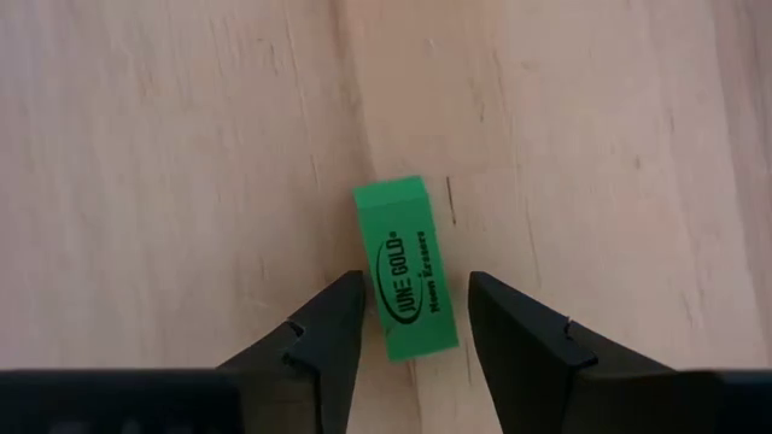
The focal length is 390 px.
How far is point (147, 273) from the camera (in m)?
0.10
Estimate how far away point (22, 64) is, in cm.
10.2
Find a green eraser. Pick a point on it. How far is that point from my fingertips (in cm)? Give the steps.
Where the fingertips would meet: pixel (423, 287), depth: about 10.9 cm
Green eraser: pixel (392, 200), depth: about 10.0 cm
Ahead = object depth - fingertip depth = 10.0 - 10.9 = -0.9 cm
Right of the fingertips: about -0.9 cm
Down from the fingertips: about -2.3 cm
Distance = sqrt(ahead^2 + right^2 + down^2) = sqrt((-0.9)^2 + (-0.9)^2 + (-2.3)^2) = 2.6 cm
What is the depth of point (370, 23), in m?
0.11
